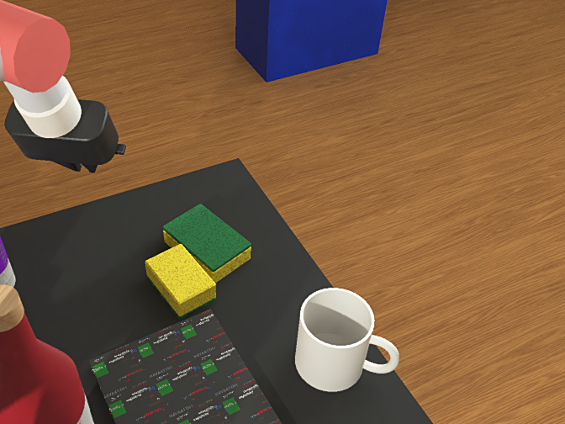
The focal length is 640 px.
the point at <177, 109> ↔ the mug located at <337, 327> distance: 60.2 inches
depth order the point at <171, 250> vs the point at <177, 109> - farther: the point at <177, 109>
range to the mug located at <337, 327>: 31.2 inches
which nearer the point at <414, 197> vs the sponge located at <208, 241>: the sponge located at <208, 241>
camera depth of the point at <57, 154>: 26.9 inches
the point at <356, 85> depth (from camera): 91.9 inches
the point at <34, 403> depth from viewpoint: 19.5 inches
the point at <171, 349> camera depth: 29.9 inches
